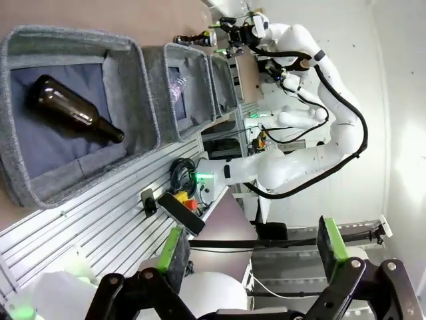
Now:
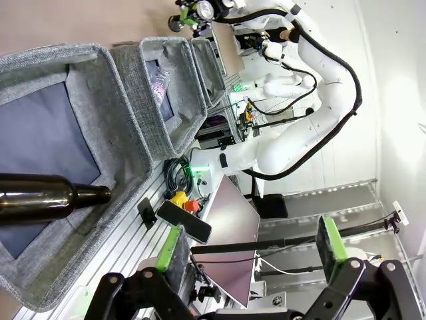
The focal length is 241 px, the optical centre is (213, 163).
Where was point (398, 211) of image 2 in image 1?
[383, 223]
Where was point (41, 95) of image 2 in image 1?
[82, 69]
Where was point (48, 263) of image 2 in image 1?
[56, 192]
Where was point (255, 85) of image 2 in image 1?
[271, 115]
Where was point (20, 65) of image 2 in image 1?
[76, 38]
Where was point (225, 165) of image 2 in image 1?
[228, 176]
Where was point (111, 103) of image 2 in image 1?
[135, 87]
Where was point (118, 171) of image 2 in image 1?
[131, 143]
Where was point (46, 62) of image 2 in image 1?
[93, 41]
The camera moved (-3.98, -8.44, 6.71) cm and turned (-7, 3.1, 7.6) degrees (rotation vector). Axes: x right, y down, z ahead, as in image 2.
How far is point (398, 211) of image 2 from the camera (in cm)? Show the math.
Match in image 1: (383, 223)
Lens distortion: too large to triangulate
Estimated depth ≈ 47.3 cm
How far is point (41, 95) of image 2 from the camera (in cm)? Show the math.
Match in image 1: (82, 69)
Lens distortion: too large to triangulate
Estimated depth ≈ 26.6 cm
